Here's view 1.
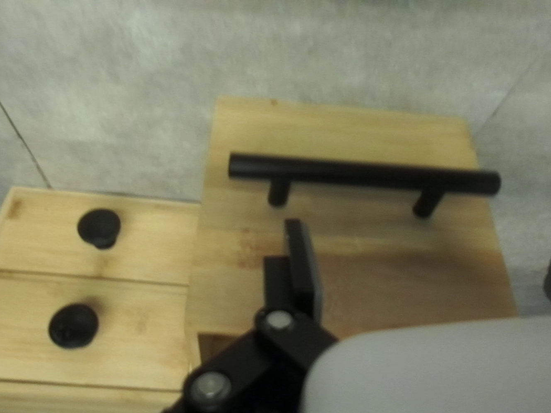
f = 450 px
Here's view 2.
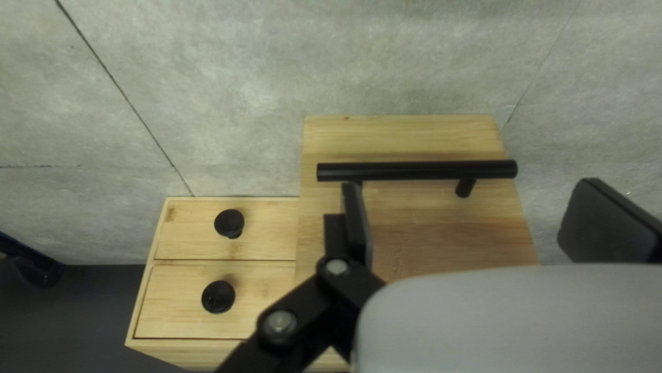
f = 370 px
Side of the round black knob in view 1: left.
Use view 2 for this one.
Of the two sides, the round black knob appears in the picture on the left.
